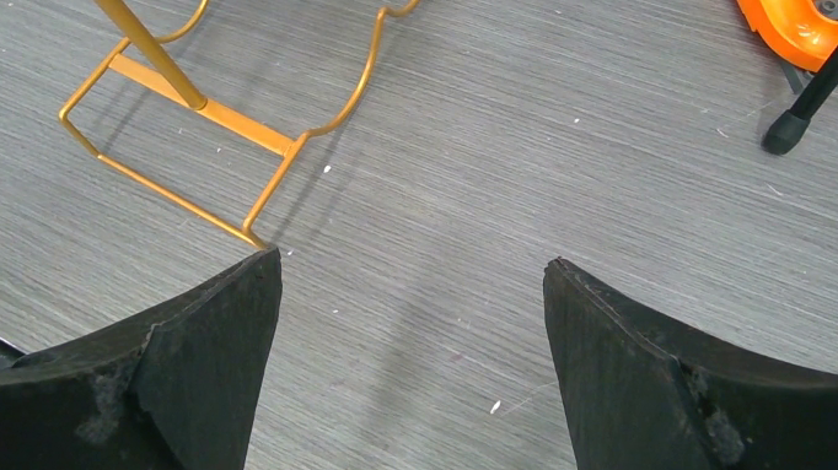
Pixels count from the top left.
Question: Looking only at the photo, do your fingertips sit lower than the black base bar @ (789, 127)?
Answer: yes

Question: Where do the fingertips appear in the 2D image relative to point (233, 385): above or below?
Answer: above

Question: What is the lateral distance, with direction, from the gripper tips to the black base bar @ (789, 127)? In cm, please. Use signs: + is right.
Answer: 23.5

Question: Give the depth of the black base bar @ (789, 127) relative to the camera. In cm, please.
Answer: 32.9

